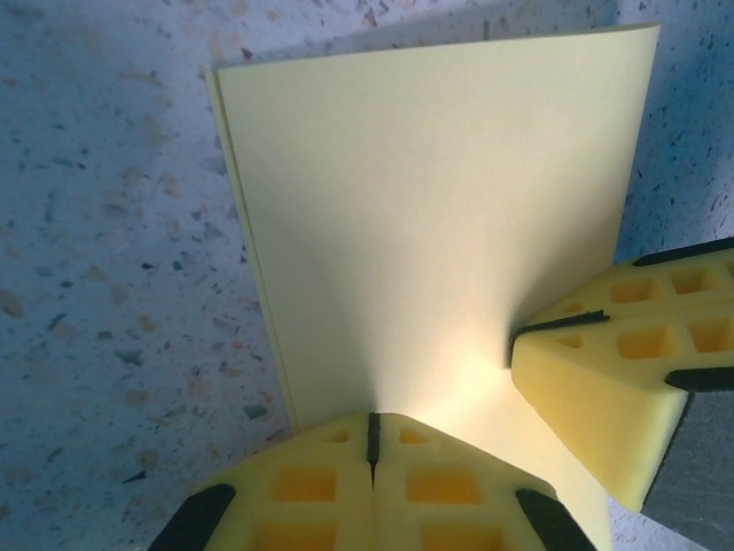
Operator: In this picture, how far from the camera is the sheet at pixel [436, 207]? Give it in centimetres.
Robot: 8.4 centimetres.
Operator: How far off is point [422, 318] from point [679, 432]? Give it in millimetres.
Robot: 51 millimetres.
